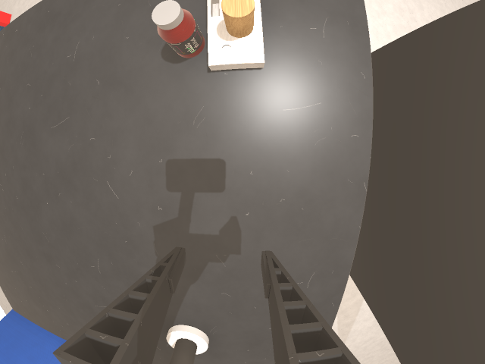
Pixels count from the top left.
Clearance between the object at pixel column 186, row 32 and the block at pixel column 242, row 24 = 0.8 cm
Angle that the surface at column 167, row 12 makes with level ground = 0°
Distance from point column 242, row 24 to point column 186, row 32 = 6.0 cm
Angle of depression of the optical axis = 76°
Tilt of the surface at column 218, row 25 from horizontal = 0°
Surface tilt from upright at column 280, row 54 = 90°
